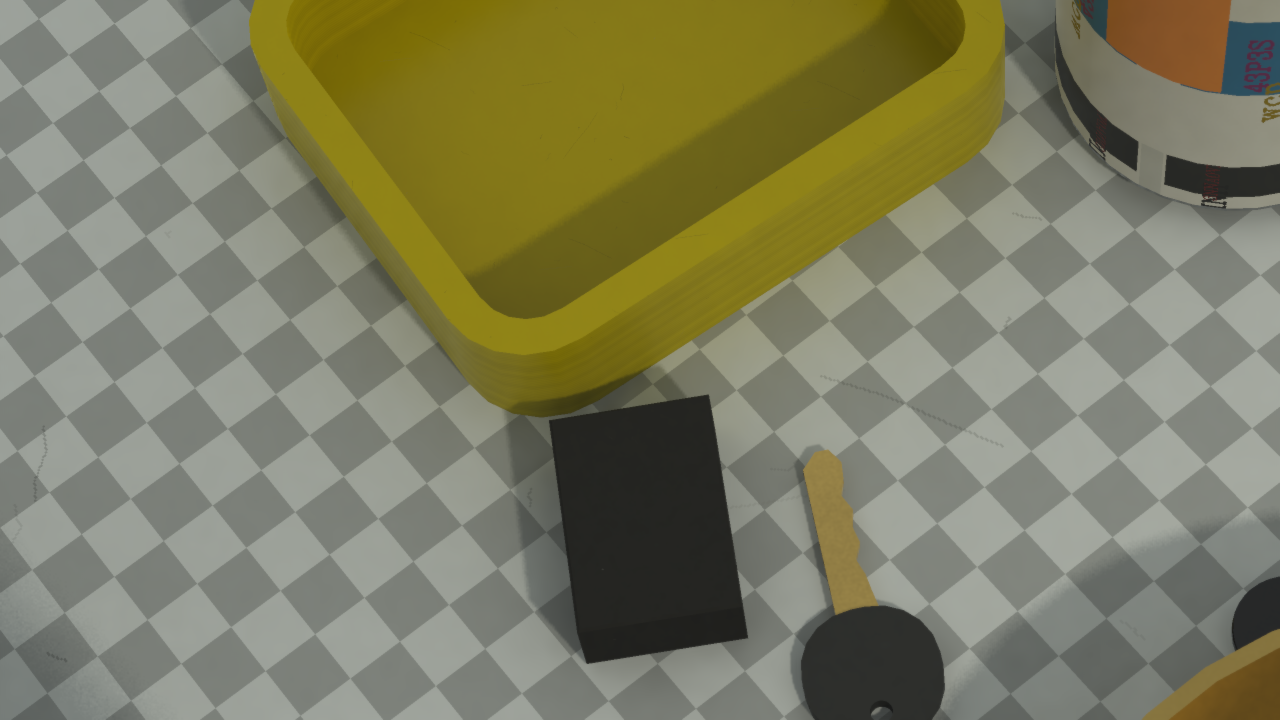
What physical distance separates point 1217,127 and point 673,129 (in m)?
0.106

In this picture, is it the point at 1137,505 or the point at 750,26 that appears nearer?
the point at 1137,505

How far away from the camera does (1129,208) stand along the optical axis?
0.630 meters

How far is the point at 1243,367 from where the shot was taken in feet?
2.011

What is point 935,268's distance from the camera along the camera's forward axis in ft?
2.060

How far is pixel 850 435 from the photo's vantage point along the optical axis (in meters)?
0.615

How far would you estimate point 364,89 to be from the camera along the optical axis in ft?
2.145

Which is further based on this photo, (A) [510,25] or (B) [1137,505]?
(A) [510,25]

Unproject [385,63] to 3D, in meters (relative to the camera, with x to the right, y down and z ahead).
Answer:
(-0.049, -0.057, 0.656)

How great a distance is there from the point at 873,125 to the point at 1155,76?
53 millimetres

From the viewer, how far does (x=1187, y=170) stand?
2.011ft

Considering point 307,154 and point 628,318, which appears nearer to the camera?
point 628,318

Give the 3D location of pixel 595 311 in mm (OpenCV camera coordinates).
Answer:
(-8, -9, 602)

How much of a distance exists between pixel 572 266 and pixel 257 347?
61 millimetres

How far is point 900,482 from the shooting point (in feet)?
2.000

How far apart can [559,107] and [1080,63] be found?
10.2 centimetres

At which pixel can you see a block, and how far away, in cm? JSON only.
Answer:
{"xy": [647, 529], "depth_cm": 59.3}

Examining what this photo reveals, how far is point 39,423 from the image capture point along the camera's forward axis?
2.073 feet
